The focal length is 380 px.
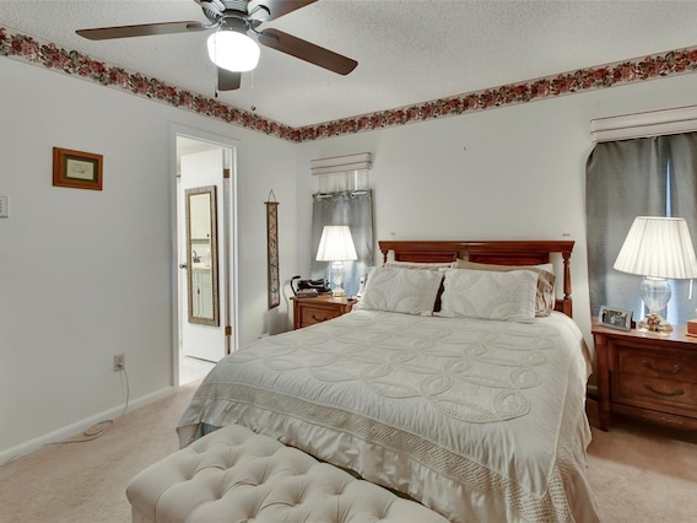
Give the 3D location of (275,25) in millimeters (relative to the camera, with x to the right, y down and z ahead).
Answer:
(-417, -1344, 2147)

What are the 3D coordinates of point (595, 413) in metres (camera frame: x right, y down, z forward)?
(1.72, 1.05, 2.65)

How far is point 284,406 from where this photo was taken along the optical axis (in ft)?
4.97

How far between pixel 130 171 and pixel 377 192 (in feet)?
7.01

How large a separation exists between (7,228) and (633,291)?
400 cm

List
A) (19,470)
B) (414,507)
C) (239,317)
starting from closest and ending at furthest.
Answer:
(414,507)
(19,470)
(239,317)

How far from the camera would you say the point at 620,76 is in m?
2.71

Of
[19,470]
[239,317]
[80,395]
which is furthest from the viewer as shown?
[239,317]

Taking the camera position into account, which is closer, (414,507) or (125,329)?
(414,507)

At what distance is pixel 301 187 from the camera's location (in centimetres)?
429

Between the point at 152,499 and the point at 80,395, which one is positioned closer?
the point at 152,499

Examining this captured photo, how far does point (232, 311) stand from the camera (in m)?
3.65

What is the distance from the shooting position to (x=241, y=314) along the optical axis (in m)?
3.66

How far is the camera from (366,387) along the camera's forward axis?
1.43 metres

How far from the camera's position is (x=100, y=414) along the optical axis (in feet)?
8.45

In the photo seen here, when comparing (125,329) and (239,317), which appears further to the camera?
(239,317)

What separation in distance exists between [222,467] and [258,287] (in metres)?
2.64

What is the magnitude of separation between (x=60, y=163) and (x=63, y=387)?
1416mm

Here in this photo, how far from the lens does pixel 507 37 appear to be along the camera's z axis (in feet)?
7.59

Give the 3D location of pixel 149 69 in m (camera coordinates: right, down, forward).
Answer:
(-1.44, -1.38, 2.70)

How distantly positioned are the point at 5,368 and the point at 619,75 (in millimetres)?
4373

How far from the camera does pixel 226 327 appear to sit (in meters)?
3.71

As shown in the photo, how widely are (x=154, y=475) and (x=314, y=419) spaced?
561mm
